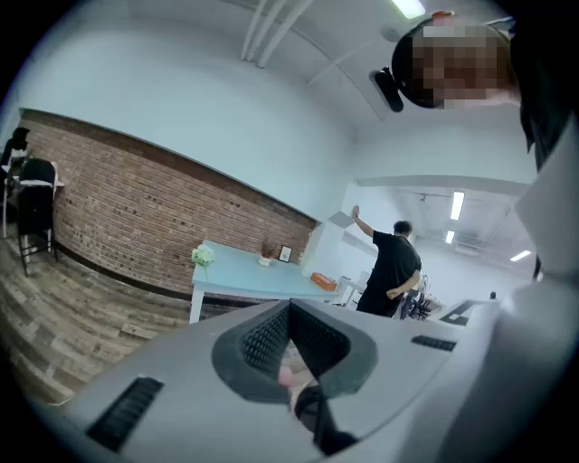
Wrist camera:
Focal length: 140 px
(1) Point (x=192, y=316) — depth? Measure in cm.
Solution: 59.7 cm
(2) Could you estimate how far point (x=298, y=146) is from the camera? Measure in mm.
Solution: 1420 mm
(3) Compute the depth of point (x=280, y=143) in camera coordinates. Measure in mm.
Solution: 1307 mm
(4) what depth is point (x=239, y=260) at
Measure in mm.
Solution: 1115 mm
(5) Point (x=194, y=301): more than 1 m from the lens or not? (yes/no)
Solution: no
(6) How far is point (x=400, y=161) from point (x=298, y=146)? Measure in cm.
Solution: 119.3 cm
